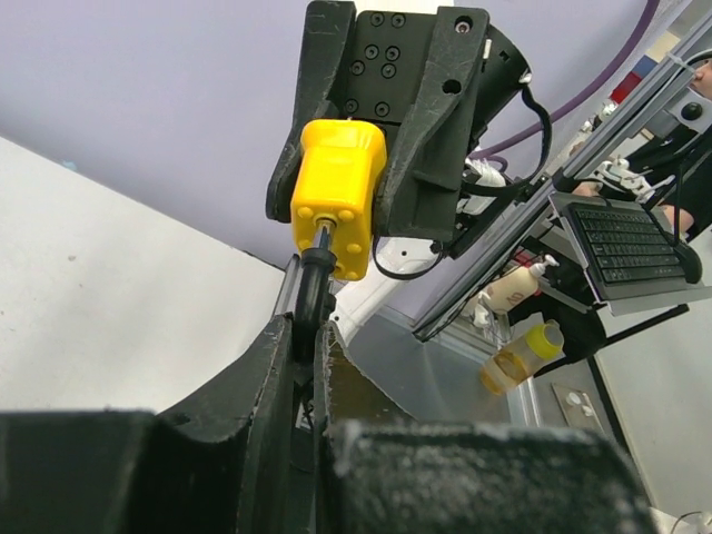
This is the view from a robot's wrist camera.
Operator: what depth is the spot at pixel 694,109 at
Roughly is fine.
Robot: 64 cm
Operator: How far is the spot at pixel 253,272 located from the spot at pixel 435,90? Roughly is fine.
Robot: 71 cm
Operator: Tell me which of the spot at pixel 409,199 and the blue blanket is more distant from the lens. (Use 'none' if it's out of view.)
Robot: none
